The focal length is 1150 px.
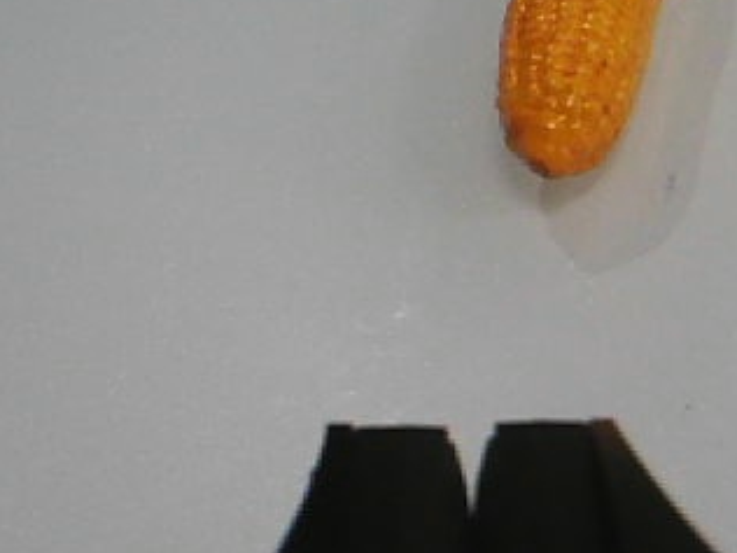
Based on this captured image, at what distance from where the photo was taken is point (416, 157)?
0.344 meters

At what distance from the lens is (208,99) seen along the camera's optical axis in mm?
390

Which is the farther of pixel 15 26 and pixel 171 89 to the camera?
pixel 15 26

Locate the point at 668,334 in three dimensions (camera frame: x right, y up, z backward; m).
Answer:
(0.073, -0.014, -0.277)

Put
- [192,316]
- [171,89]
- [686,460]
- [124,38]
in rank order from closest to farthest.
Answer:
1. [686,460]
2. [192,316]
3. [171,89]
4. [124,38]

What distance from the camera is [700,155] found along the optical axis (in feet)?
1.031

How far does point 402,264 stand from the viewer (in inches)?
12.41

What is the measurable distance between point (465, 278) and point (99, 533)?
0.109m

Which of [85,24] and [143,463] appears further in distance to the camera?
[85,24]

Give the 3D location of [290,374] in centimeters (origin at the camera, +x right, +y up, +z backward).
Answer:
(-2.0, -2.5, -29.9)

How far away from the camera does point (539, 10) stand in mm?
313

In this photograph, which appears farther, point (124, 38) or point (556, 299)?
point (124, 38)

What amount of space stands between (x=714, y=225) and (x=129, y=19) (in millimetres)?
245

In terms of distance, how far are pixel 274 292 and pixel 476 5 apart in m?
0.136

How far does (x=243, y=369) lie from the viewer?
0.304 metres

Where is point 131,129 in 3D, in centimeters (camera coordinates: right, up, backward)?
(-7.9, 4.9, -38.9)

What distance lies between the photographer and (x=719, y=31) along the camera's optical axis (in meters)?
0.348

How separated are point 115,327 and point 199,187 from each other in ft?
0.183

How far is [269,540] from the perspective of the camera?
0.268 meters

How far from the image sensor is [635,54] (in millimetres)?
313

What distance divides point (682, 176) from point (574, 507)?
0.231 metres

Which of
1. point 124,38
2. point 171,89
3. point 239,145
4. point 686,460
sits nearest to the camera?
point 686,460

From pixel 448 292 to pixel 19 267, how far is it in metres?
0.135
